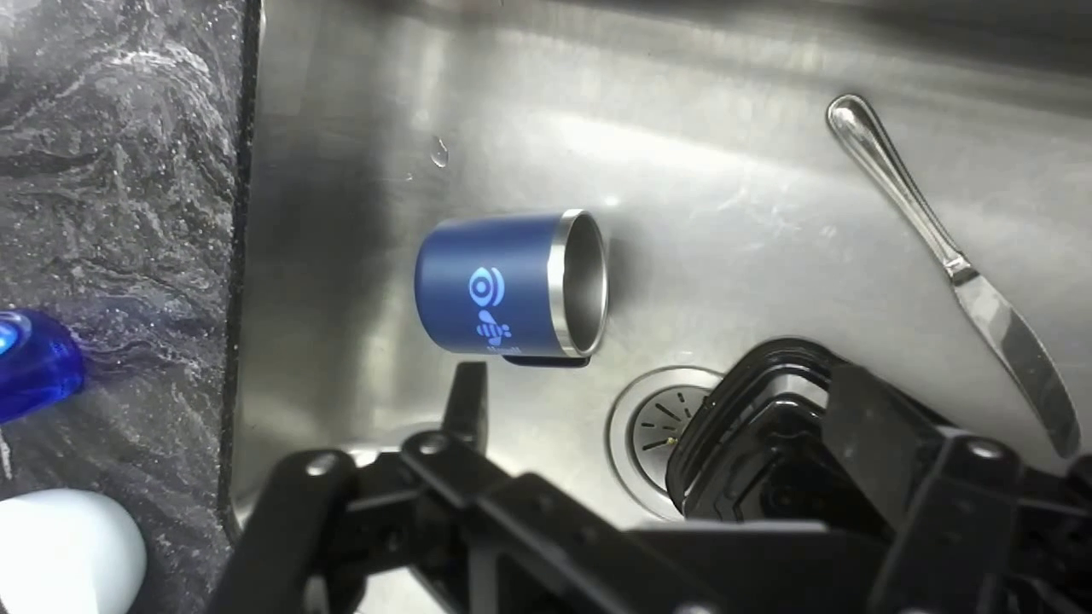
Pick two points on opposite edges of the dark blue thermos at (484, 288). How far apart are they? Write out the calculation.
Actual span ≈ 12.8 cm
Edge pixels: (414, 288), (607, 288)
Span in the image = 607 − 414 = 193 px
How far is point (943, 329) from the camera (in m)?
0.354
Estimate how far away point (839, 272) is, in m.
0.371
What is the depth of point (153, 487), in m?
0.456
